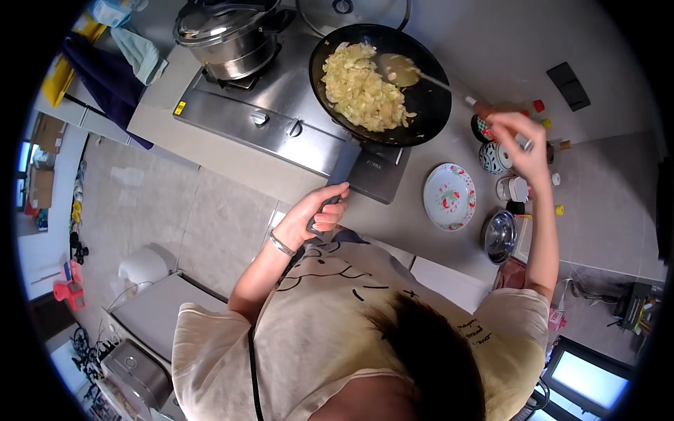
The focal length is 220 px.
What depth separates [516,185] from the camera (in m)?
0.546

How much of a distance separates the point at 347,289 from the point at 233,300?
227mm

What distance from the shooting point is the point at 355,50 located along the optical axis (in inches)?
16.73

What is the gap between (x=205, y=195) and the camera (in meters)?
1.264

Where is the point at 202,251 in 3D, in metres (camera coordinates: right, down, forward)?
(-1.021, 0.283, 1.272)

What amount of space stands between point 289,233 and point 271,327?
16.3cm

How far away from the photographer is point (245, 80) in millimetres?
479

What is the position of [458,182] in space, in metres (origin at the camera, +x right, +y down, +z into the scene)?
(0.347, -0.090, 0.595)

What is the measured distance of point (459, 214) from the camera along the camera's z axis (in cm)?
59.9

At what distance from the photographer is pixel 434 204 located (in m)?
0.573

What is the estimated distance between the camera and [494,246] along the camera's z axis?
640 millimetres

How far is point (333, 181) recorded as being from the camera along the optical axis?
36.1 centimetres

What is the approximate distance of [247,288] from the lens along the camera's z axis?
33.1 cm

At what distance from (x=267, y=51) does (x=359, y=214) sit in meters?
0.507

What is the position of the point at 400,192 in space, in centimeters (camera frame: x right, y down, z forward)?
(14.9, -5.2, 56.9)

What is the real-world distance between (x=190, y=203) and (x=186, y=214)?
0.090 meters

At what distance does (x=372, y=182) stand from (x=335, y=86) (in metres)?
0.254
